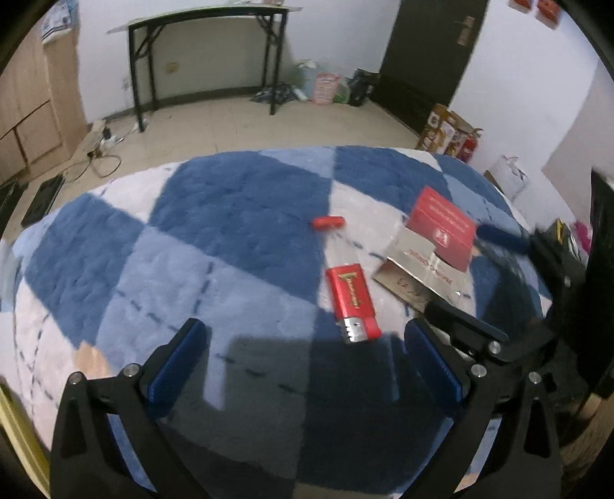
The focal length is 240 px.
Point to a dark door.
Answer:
(426, 57)

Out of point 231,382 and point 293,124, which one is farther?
point 293,124

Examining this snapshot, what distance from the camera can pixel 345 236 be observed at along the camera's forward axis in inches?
6.23

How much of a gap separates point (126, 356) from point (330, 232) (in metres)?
0.152

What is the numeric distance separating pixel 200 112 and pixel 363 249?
5.277 ft

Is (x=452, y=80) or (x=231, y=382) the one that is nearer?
(x=231, y=382)

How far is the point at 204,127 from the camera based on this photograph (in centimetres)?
115.5

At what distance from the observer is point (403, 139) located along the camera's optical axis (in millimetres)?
1522

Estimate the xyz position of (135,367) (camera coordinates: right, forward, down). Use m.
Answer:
(-0.060, 0.062, 0.041)

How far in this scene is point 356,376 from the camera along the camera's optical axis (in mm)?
116

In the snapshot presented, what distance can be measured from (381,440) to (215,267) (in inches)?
5.60

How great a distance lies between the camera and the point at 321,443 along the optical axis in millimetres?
94

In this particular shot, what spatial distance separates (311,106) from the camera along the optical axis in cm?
154.2

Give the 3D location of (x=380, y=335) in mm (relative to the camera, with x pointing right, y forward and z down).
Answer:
(47, 131, 50)

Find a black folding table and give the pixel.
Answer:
(207, 12)

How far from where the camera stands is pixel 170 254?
134mm

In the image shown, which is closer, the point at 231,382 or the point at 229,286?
the point at 231,382

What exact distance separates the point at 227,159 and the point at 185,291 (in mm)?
114

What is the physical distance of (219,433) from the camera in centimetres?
8.9
